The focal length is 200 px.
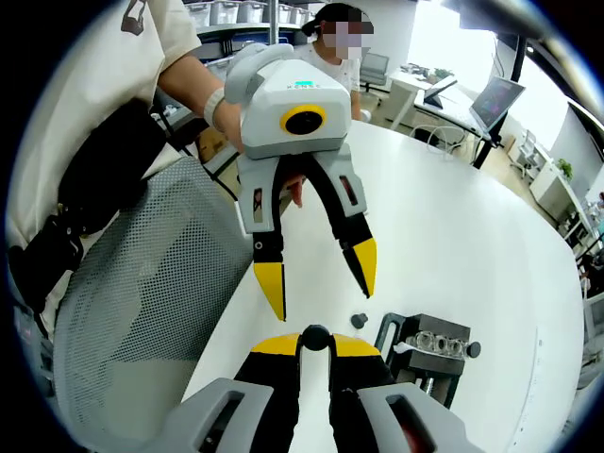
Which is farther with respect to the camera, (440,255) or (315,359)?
(440,255)

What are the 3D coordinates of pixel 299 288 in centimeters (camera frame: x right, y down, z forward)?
(-1.4, 6.2, 24.2)

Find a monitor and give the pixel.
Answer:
(497, 99)

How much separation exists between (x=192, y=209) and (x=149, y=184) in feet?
0.200

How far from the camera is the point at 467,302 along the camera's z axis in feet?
0.735

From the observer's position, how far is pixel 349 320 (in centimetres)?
22.0

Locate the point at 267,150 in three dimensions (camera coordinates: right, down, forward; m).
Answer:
(-0.031, -0.063, 0.132)

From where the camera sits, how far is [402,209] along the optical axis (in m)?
0.318

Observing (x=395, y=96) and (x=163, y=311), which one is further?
(x=395, y=96)

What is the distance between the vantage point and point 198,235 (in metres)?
0.215

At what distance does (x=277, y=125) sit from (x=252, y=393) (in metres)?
0.131

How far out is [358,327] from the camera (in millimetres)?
211

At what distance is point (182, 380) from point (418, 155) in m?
0.661

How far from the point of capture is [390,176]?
36.7 cm

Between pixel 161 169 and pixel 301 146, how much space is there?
16.2 centimetres

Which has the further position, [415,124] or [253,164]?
[415,124]

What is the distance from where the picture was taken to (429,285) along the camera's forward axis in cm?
24.3

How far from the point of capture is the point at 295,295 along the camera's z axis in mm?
236
